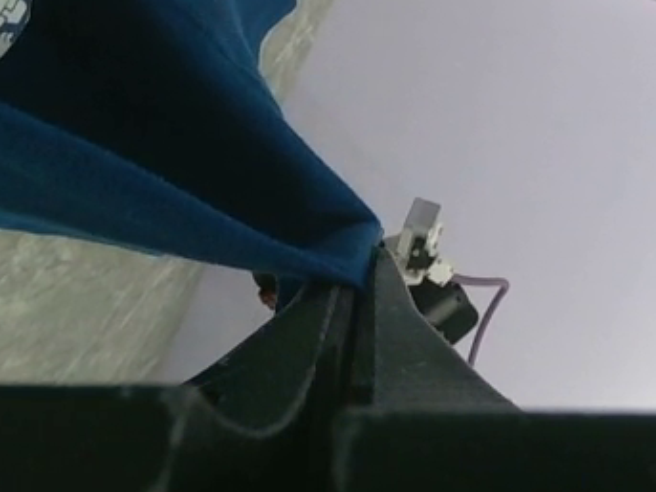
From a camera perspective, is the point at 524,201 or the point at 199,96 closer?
the point at 199,96

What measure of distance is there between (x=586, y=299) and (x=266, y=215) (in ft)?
2.562

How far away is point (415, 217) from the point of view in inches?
23.76

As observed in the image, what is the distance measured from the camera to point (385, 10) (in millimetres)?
890

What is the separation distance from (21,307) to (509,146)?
57.8 centimetres

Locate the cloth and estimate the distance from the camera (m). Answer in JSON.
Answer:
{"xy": [75, 73], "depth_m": 0.179}

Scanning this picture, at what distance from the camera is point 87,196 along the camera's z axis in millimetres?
137

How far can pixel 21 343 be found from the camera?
52.2 cm

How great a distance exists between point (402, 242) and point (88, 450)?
57.3cm

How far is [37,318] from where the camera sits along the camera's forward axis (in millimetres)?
525

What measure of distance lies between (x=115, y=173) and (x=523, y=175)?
788mm

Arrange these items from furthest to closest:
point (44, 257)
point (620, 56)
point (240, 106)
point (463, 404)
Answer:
point (620, 56)
point (44, 257)
point (240, 106)
point (463, 404)

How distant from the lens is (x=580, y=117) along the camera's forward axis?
2.838ft

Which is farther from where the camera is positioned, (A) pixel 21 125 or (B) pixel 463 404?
(A) pixel 21 125

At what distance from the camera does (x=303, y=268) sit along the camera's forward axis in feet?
0.408

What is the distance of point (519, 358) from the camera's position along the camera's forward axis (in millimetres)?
873

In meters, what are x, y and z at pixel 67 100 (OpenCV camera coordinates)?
(-0.061, -0.035, 0.180)

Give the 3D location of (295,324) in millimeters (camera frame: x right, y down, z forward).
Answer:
(-4, 10, 103)
